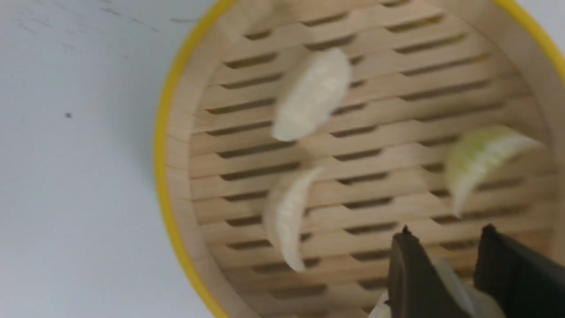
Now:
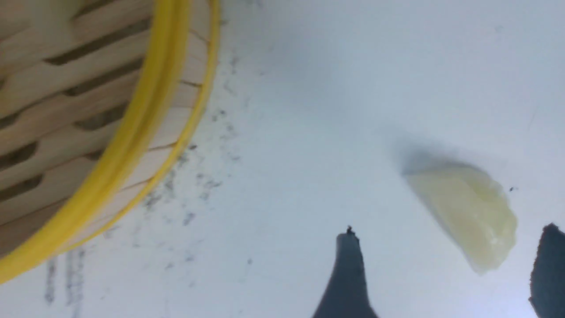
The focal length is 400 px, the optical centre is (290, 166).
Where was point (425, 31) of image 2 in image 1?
out of view
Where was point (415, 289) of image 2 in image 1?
out of view
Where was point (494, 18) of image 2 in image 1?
out of view
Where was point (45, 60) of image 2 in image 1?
[433, 216]
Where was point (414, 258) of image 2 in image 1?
out of view
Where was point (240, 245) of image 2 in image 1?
out of view
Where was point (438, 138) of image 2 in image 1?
out of view
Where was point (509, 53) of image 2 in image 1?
out of view
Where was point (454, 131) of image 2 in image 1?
out of view
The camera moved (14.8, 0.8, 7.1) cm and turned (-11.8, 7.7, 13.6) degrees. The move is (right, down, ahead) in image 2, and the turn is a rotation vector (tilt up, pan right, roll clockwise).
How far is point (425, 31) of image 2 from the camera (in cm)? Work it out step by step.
In image 1: out of view, so can't triangulate
Depth ≈ 18.4 cm
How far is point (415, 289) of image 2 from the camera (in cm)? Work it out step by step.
In image 1: out of view, so can't triangulate
Depth ≈ 19.4 cm
